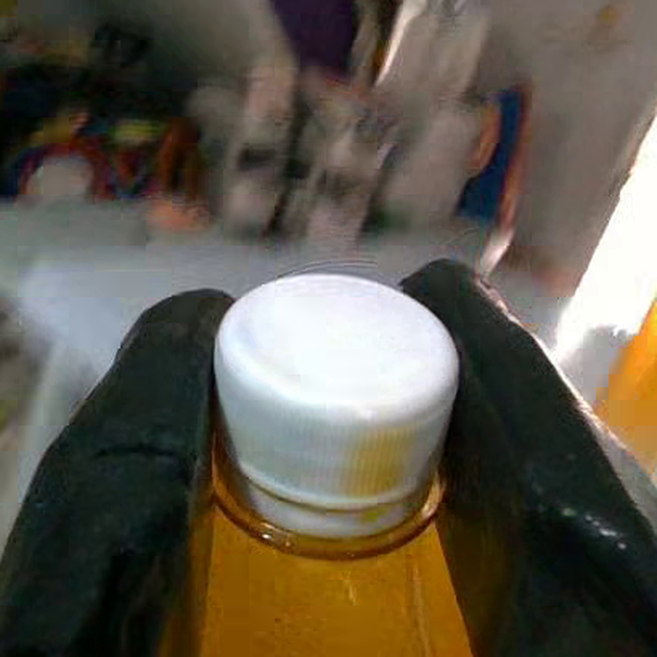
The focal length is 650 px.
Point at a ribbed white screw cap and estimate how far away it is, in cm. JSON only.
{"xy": [338, 386], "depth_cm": 6.5}
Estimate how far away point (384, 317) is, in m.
0.075
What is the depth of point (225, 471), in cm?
7.1
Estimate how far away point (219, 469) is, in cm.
7.1
